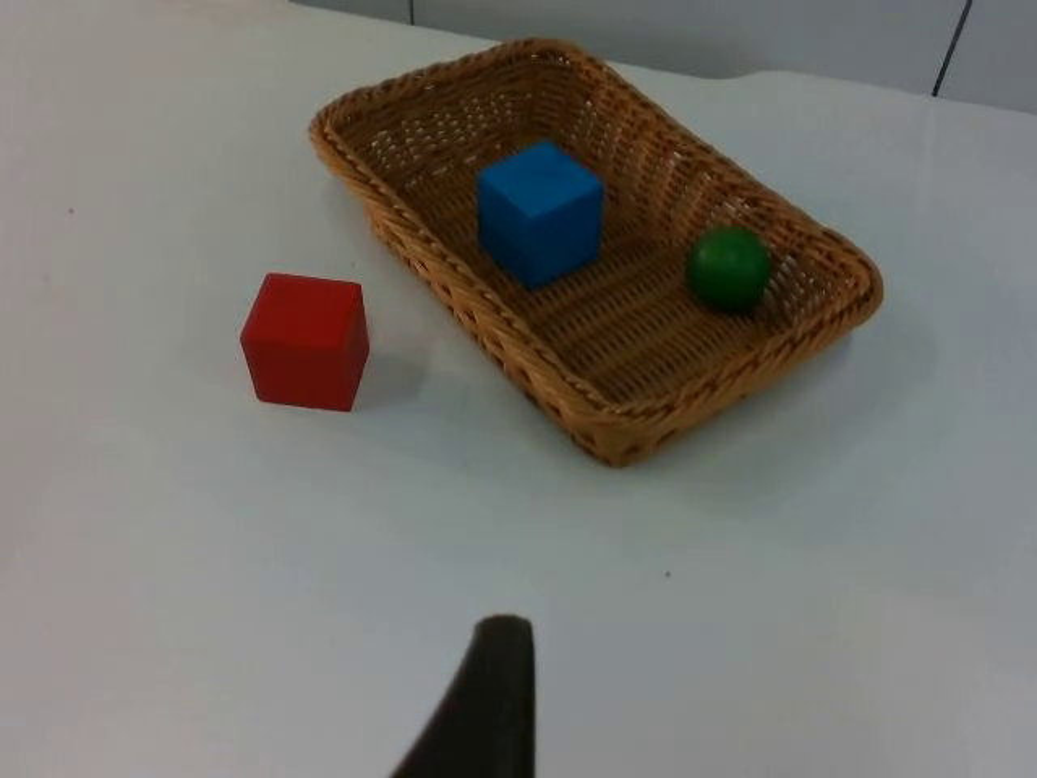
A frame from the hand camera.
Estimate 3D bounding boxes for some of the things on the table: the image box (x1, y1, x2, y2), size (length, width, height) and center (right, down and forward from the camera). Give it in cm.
1. red cube: [240, 274, 369, 410], [5.1, 4.4, 5.1], [-10.3, -2.0, 49.5] cm

